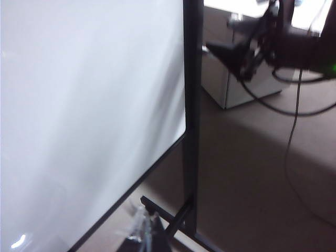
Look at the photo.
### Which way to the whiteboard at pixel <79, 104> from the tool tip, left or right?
Left

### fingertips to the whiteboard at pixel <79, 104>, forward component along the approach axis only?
19.3 cm

